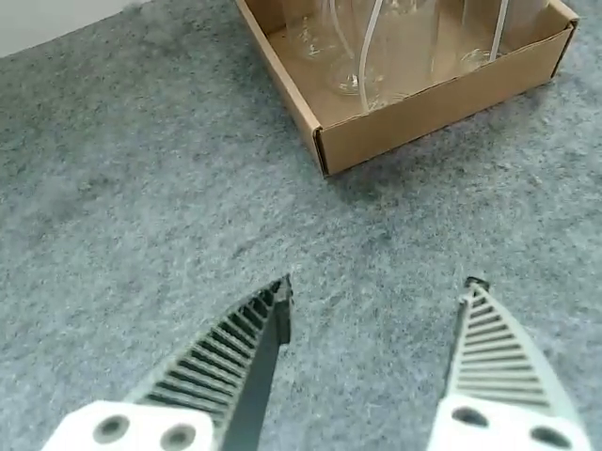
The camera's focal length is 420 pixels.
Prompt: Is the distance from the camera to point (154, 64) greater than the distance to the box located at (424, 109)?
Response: yes

